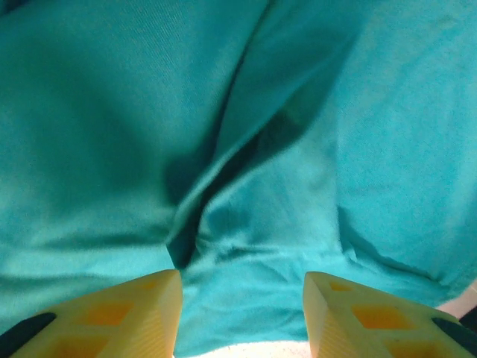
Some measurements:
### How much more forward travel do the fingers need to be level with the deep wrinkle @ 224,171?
The fingertips would draw level with the deep wrinkle @ 224,171 after a forward move of 3 centimeters.

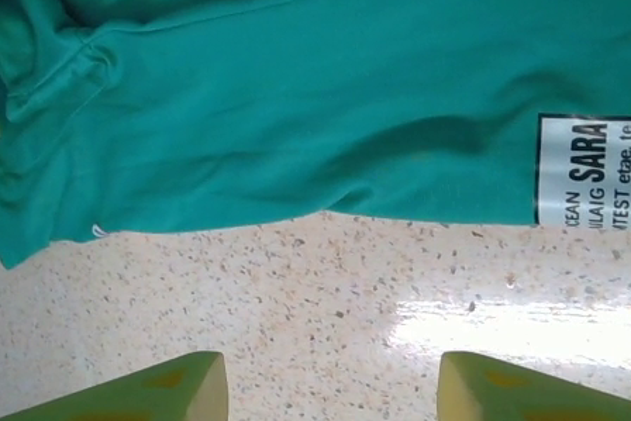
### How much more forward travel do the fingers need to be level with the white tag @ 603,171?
The fingertips would draw level with the white tag @ 603,171 after a forward move of 8 centimeters.

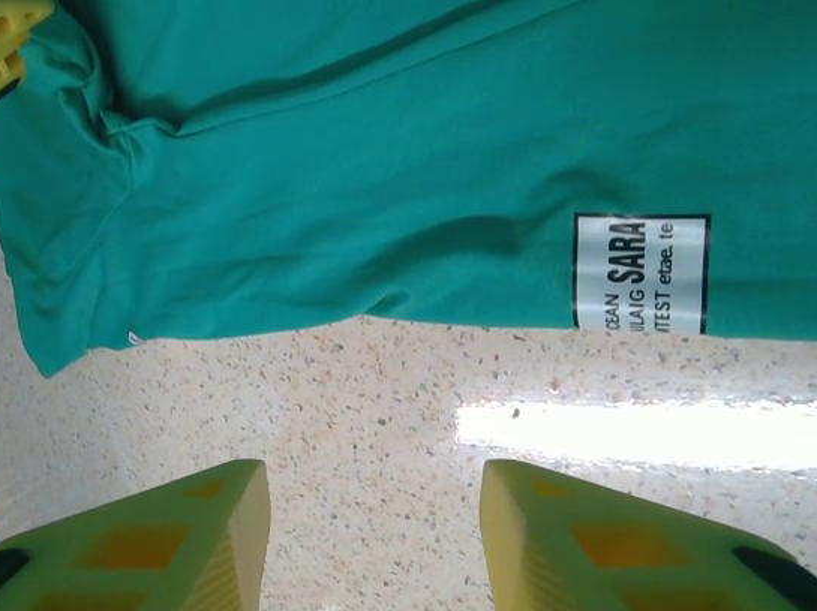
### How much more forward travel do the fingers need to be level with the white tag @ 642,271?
The fingertips would draw level with the white tag @ 642,271 after a forward move of 8 centimeters.

